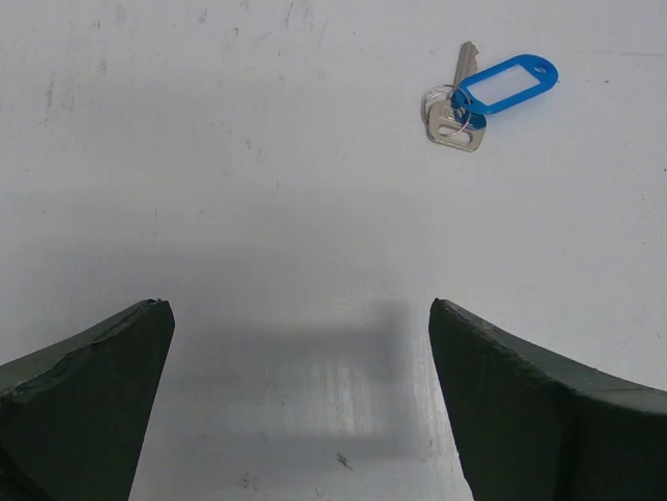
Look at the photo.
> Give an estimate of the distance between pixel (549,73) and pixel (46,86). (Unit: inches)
9.1 in or so.
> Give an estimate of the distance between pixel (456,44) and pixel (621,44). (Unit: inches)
3.0 in or so.
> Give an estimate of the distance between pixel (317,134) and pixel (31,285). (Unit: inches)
5.4 in or so.
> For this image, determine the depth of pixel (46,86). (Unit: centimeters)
Looks like 20.4 cm.
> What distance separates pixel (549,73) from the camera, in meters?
Around 0.208 m.
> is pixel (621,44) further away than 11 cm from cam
yes
